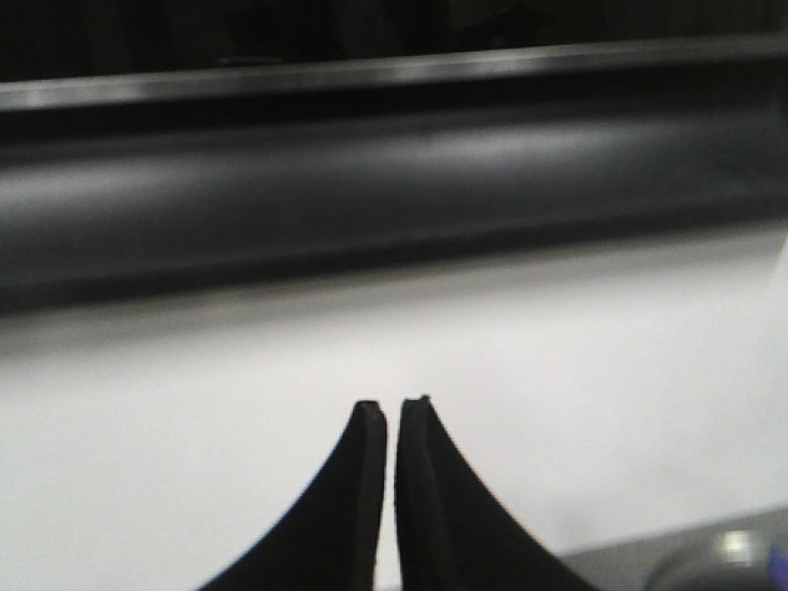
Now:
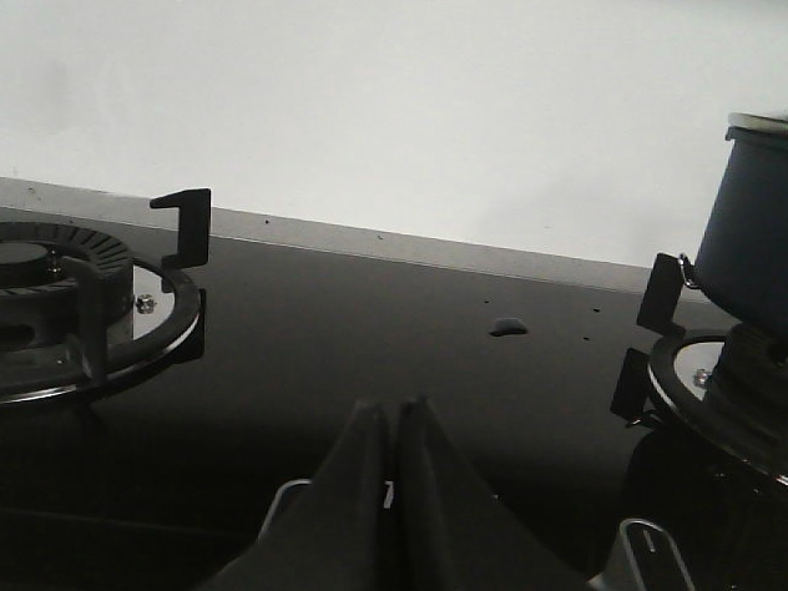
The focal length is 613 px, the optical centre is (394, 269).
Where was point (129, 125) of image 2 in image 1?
out of view
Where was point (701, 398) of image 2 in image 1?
out of view
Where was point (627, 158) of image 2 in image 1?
[528, 472]
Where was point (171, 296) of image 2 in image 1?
out of view
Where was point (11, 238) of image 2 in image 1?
out of view
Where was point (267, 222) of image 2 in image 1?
out of view
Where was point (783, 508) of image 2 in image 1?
out of view
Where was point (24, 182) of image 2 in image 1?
out of view
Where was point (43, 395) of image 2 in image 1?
out of view
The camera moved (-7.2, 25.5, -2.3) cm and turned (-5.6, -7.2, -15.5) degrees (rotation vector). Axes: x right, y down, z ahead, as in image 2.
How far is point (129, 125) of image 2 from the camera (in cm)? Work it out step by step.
In image 1: out of view, so can't triangulate
Depth by eye ~ 54.1 cm
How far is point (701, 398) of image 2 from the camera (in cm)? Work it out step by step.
In image 1: out of view, so can't triangulate
Depth by eye ~ 32.4 cm
